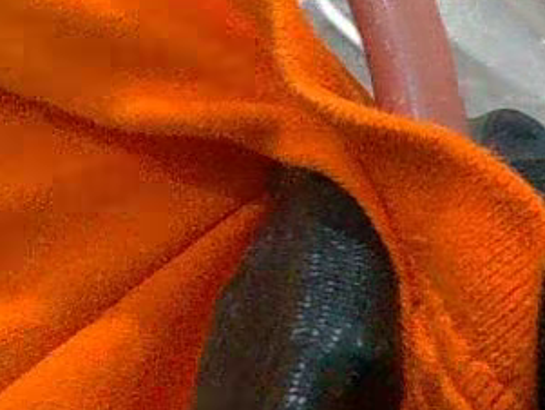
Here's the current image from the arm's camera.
(1) Does the spot at column 4, row 307 lie farther from the camera than the spot at column 399, row 244?
Solution: yes
(2) How far into the scene is the spot at column 84, row 254, counting from the camera? Answer in a sentence.
Solution: Measured from the camera, the spot at column 84, row 254 is 4.1in away.
(3) From the viewpoint of this shot, is the spot at column 160, row 309 under 1.9in away?
Solution: no
(4) Give the depth of the spot at column 142, row 225 relative to the camera. Answer in a sentence.
Solution: The camera depth at the spot at column 142, row 225 is 3.9in.
